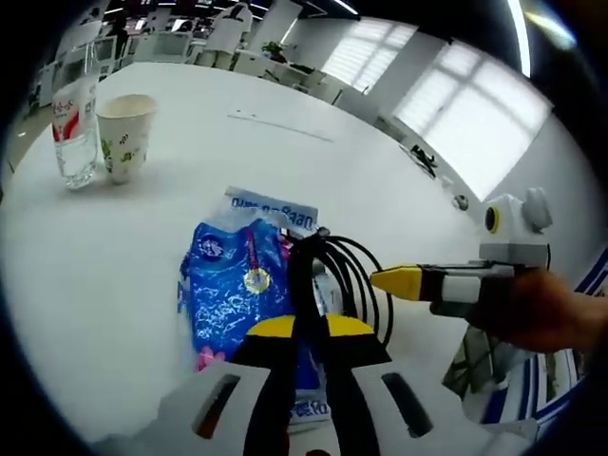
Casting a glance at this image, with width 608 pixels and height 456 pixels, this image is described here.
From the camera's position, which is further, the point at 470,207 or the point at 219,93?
the point at 470,207

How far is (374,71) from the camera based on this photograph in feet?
8.53

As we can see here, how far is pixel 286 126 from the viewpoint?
1.414ft

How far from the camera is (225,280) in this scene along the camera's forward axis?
0.398ft

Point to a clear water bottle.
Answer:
[72,118]

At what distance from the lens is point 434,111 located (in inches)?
77.90

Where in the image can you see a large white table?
[114,256]

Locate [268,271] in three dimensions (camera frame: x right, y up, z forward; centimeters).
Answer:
(-2.9, -3.0, 13.1)

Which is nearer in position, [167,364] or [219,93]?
[167,364]

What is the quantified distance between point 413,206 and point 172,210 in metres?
0.56

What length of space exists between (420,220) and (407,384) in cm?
50.8

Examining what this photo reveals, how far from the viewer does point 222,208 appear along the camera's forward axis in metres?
0.18

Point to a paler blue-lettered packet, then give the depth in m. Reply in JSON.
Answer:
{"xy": [276, 207], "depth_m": 0.202}

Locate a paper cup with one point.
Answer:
(124, 136)

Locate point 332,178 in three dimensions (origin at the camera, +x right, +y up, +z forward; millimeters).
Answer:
(39, 90, 365)

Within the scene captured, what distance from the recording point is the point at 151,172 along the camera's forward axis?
173mm

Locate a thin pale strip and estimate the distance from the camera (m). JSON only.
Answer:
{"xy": [285, 127], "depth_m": 0.426}

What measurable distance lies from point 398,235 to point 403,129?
8.831 ft

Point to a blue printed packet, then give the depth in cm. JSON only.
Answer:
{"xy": [228, 294], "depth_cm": 11.6}

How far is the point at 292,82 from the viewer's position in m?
2.75

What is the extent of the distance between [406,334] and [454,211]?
1.05 meters

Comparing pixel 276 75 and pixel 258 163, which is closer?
pixel 258 163

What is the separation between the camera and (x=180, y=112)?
0.27m
